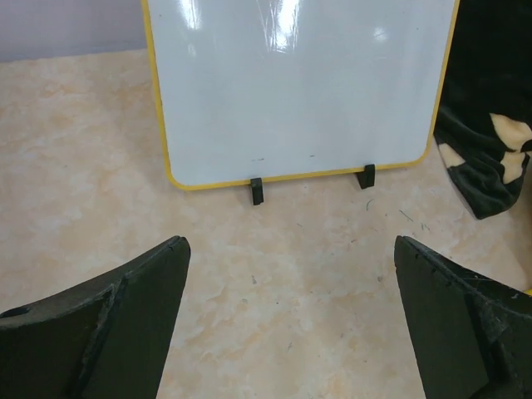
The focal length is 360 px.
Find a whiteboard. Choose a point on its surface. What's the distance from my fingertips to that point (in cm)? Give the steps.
Where the fingertips would meet: at (290, 246), depth ≈ 14.9 cm
Whiteboard: at (298, 81), depth ≈ 40.1 cm
Ahead = object depth - fingertip depth = 40.1 - 14.9 = 25.2 cm
Right of the fingertips ≈ 0.9 cm
Down from the fingertips ≈ -15.2 cm
Distance = sqrt(ahead^2 + right^2 + down^2) = sqrt(25.2^2 + 0.9^2 + (-15.2)^2) = 29.4 cm
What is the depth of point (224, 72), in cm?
37.4
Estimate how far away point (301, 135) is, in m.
0.43
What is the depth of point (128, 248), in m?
0.40
